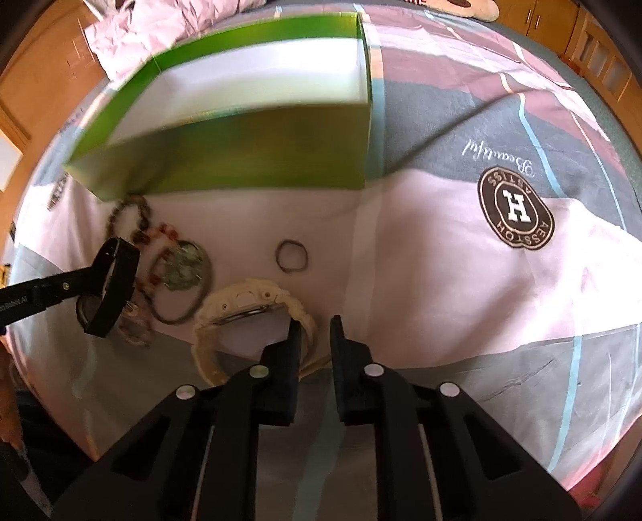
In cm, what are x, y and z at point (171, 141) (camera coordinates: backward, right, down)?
(-12.0, -9.0, -7.4)

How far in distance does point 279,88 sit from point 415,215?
0.199m

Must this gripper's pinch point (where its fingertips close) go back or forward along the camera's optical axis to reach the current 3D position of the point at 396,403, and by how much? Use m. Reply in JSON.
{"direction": "back", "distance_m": 0.068}

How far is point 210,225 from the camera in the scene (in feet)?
0.540

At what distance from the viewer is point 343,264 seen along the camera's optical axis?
147 mm

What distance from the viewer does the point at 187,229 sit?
6.53 inches

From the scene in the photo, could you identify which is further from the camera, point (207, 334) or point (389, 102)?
point (389, 102)

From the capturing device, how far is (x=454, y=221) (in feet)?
0.495

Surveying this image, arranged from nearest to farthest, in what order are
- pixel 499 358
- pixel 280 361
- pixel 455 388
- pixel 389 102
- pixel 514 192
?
pixel 455 388, pixel 280 361, pixel 499 358, pixel 514 192, pixel 389 102

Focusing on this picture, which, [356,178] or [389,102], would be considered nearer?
[356,178]

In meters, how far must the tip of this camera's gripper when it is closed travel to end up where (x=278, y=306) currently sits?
0.026

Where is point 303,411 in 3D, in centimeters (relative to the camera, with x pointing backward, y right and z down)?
(-12.1, -0.8, 8.4)

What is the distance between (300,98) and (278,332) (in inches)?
8.40

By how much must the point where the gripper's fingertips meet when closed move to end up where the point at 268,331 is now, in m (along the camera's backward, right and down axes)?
(-0.009, -0.029, 0.004)

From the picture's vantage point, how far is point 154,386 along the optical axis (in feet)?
0.422

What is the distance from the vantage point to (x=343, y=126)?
0.362 ft

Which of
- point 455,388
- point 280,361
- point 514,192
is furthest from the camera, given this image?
point 514,192

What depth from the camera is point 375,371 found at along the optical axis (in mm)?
77

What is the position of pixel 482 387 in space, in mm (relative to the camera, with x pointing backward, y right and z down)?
(-112, 102, 78)

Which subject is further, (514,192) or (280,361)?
(514,192)

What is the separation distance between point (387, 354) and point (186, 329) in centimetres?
12.5

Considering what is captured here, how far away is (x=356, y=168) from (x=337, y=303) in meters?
0.082

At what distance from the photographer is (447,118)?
0.186 m

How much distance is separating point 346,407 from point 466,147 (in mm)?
211

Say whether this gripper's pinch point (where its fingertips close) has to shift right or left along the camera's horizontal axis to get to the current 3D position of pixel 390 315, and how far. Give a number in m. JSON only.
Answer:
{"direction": "right", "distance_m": 0.041}

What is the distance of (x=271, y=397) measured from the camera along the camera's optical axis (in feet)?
0.226

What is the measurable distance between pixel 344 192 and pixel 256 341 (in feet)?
0.365
